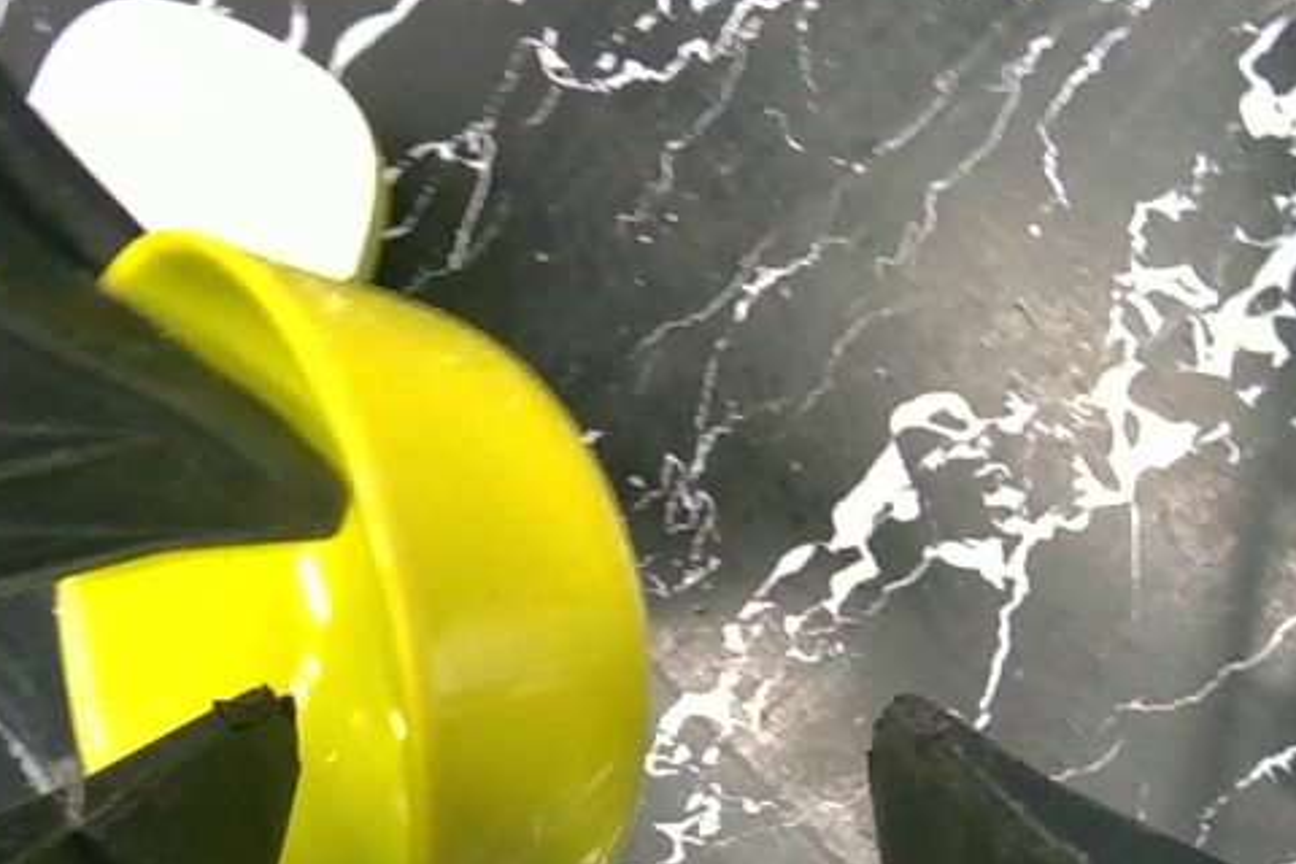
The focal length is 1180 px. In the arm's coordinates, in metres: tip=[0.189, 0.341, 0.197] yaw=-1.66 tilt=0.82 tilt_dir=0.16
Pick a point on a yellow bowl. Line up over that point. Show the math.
Yellow bowl: pixel (438, 627)
Spot straight below the gripper: (574, 717)
Gap right in the picture ≈ -0.002 m
Gap up in the picture ≈ 0.016 m
Picture right, in the arm's axes = (cos(yaw), sin(yaw)) = (cos(-1.66), sin(-1.66)) = (-0.089, -0.996)
Picture up, in the arm's axes = (-sin(yaw), cos(yaw)) = (0.996, -0.089)
Move = gap right * picture right + gap up * picture up = -0.002 * (-0.089, -0.996) + 0.016 * (0.996, -0.089) = (0.016, 0.001) m
Goal = tip + move = (0.189, 0.341) + (0.016, 0.001) = (0.205, 0.342) m
Distance to move = sqrt(0.016^2 + 0.001^2) = 0.016 m
Lined up already (within 0.02 m)? 0.016 < 0.02, so yes
